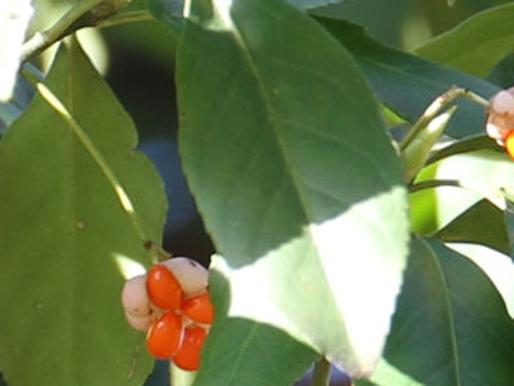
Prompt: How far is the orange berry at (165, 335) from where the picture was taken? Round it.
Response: 15 inches

